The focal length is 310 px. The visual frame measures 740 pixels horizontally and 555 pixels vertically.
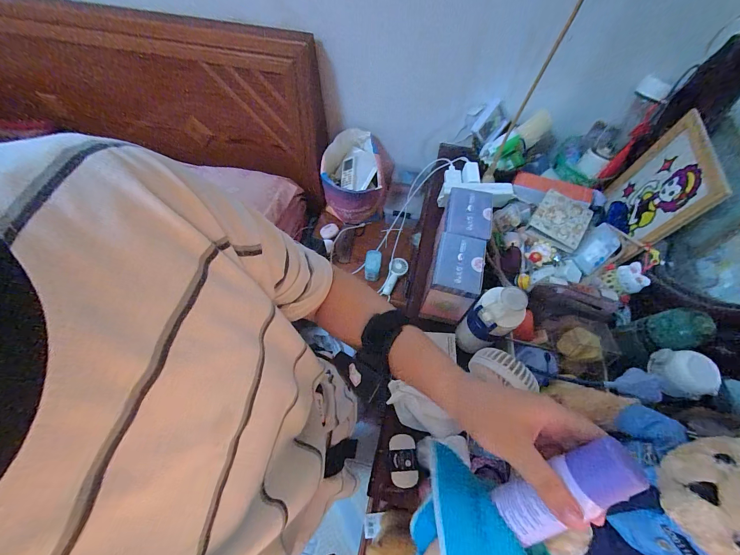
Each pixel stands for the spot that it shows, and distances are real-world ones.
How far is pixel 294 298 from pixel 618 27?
0.852m

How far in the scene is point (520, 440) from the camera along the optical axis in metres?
0.232

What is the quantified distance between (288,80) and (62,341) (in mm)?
835

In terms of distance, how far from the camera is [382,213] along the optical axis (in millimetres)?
1048

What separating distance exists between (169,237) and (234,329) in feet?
0.236

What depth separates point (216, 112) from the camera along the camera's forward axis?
2.941 feet

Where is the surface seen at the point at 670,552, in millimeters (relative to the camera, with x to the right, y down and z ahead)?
(290, 266, 300)

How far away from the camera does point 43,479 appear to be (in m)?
0.121

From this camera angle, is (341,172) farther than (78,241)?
Yes

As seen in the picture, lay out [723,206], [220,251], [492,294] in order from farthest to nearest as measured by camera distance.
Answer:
[723,206] → [492,294] → [220,251]

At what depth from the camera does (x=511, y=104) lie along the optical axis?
79.1 cm

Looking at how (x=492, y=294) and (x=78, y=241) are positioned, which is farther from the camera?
(x=492, y=294)

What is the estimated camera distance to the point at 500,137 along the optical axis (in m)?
0.761

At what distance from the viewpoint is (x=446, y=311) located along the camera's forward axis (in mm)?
617

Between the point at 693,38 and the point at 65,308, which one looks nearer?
the point at 65,308

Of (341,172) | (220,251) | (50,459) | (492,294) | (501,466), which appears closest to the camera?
(50,459)

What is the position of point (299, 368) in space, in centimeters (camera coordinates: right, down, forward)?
(-6.9, 8.9, 30.3)

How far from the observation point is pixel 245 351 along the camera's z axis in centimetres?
21.7

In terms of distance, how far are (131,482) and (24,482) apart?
42mm

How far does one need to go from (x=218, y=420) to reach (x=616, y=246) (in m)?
0.796

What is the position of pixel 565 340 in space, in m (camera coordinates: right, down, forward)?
(0.335, 0.108, 0.533)

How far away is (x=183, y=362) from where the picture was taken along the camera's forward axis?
0.175 meters

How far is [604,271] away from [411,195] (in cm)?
55.4
